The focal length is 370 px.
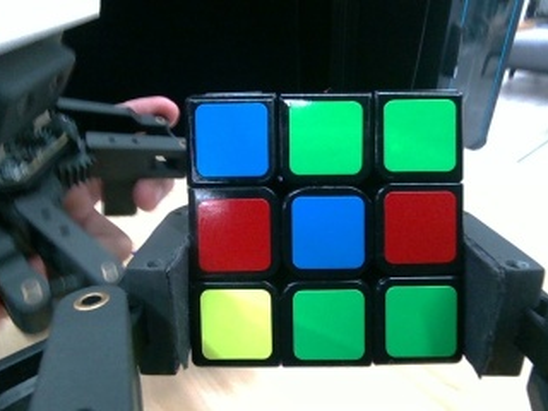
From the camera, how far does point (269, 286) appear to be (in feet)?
0.258

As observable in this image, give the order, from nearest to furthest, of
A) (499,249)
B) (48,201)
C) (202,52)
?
(499,249)
(48,201)
(202,52)

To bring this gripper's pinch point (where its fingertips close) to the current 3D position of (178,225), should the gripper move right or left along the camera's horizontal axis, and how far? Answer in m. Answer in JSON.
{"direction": "left", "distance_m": 0.034}

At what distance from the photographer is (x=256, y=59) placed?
128.3 centimetres

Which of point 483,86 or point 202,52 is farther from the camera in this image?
point 483,86

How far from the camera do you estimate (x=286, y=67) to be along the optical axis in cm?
139.9

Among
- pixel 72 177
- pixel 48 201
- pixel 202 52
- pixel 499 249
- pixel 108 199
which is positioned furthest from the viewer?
pixel 202 52

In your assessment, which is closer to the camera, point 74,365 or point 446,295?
point 74,365

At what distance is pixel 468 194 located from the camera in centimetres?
40.7

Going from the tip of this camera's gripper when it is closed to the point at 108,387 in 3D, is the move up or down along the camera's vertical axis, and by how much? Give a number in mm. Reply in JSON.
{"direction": "down", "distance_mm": 16}

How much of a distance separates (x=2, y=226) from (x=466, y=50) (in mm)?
1742

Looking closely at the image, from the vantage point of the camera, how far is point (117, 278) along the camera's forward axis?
0.127 metres

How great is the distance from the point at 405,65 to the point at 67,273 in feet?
4.664

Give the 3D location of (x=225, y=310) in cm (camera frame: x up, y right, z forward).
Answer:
(-2.2, -1.0, 8.0)

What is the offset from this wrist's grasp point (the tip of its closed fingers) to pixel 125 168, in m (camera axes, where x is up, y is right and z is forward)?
(0.024, -0.081, 0.062)

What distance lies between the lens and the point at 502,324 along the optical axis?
0.221 ft

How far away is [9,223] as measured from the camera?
0.443 feet

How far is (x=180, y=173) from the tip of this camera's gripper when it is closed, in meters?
0.096

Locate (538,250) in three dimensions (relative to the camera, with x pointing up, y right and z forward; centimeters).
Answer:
(-4.0, 23.5, 32.1)

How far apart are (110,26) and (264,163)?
1031 mm

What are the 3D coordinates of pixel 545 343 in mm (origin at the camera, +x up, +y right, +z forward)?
(-23, 46, 61)

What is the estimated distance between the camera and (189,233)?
0.080 metres

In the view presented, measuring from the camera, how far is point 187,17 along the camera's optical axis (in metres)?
1.059

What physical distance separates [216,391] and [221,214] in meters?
0.189

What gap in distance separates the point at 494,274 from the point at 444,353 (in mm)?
23

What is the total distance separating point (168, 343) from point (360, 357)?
1.60 inches

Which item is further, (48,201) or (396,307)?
(48,201)
